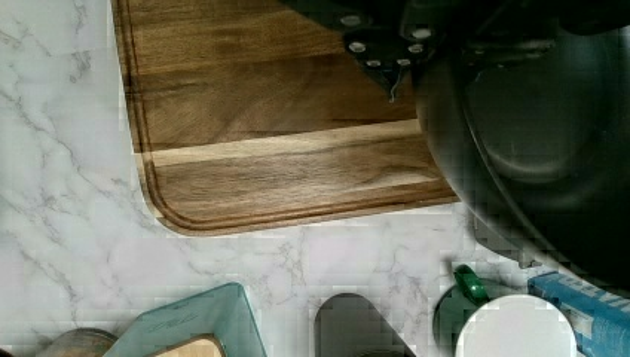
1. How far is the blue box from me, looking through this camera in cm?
39.9
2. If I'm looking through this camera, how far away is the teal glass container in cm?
38.6
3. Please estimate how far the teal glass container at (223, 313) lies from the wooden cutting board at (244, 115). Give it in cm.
18.5
